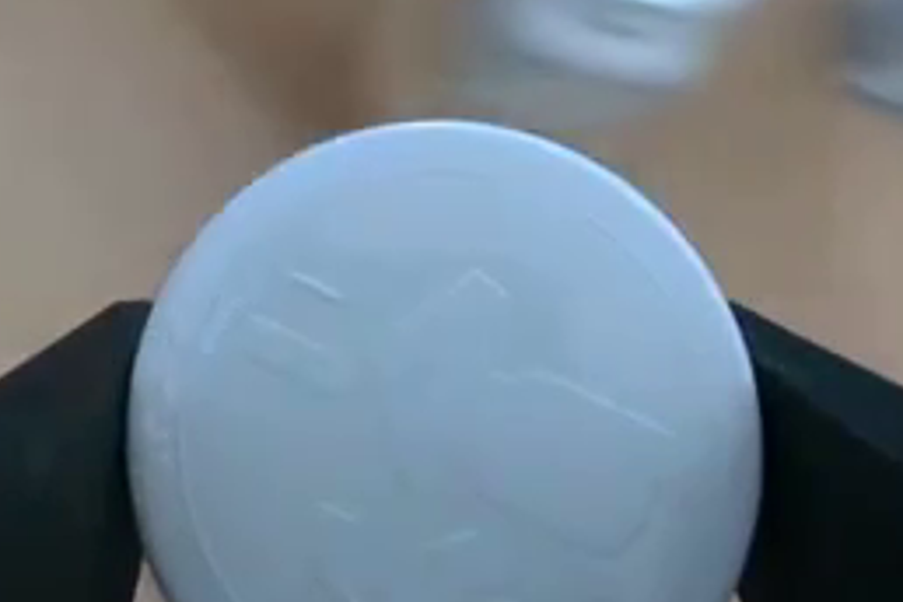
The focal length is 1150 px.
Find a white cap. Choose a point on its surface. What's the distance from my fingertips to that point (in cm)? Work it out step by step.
Where the fingertips would meet: at (435, 345), depth ≈ 10.9 cm
White cap: at (442, 439), depth ≈ 8.5 cm
Ahead = object depth - fingertip depth = 8.5 - 10.9 = -2.4 cm
Right of the fingertips ≈ -0.2 cm
Down from the fingertips ≈ 0.3 cm
Straight-line distance = sqrt(ahead^2 + right^2 + down^2) = sqrt((-2.4)^2 + (-0.2)^2 + 0.3^2) = 2.4 cm
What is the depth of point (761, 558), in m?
0.090
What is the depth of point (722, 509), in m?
0.085
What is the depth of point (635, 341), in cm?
8.7
